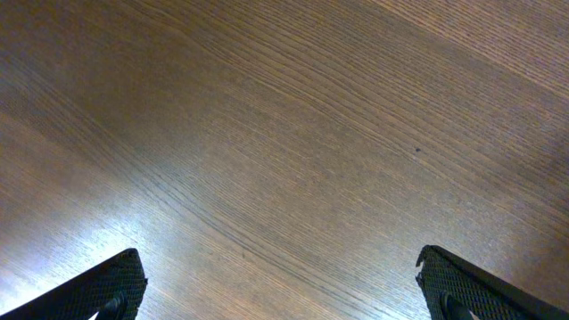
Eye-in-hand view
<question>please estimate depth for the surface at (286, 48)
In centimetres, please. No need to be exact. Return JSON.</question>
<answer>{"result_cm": 27}</answer>
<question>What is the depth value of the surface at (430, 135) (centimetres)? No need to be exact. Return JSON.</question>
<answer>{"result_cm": 26}</answer>
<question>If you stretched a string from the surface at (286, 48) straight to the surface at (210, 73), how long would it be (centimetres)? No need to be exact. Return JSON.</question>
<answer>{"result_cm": 8}</answer>
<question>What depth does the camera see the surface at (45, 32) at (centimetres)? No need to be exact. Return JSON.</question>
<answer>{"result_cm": 32}</answer>
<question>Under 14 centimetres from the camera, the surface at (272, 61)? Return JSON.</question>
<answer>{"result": false}</answer>
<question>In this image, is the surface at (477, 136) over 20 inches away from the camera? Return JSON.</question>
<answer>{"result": false}</answer>
